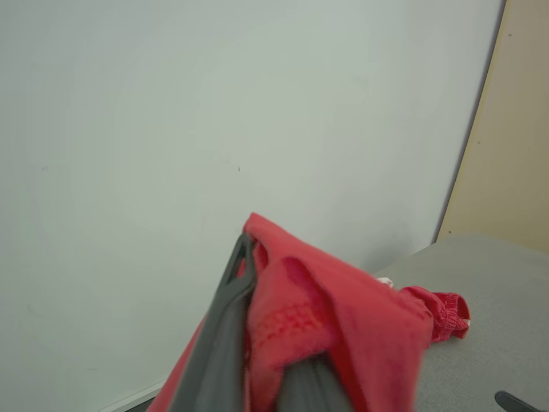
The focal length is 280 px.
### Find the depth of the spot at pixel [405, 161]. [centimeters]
Somewhere near 115.6cm.

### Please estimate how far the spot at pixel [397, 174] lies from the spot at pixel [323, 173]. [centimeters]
Somewhere around 46.1cm.

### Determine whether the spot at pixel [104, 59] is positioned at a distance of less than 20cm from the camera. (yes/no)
No

